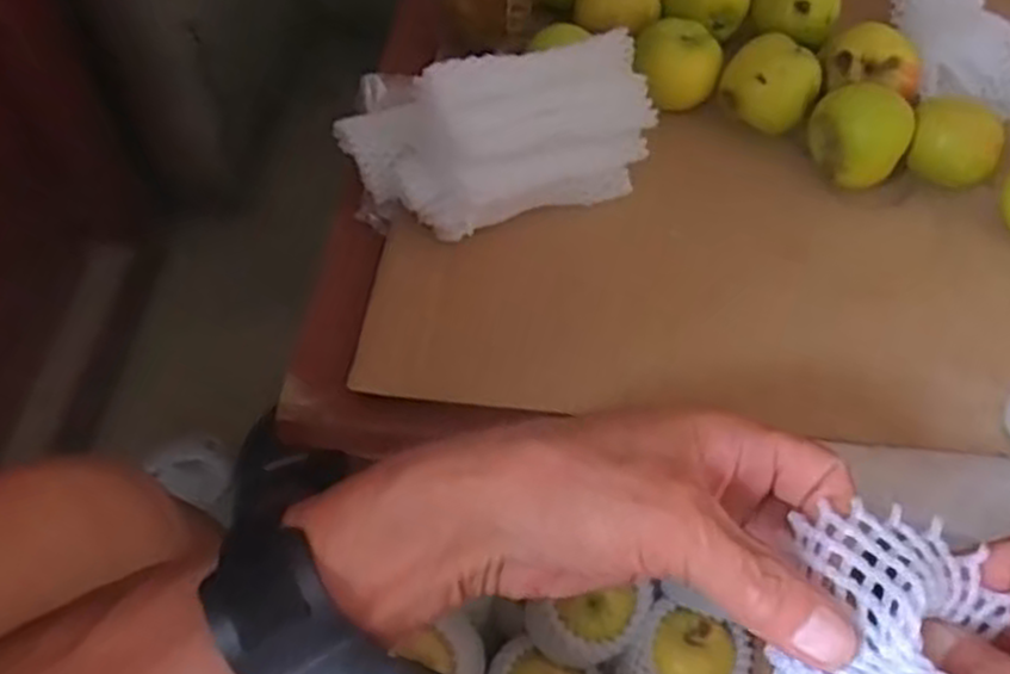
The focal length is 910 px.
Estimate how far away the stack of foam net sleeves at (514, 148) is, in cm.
52.1
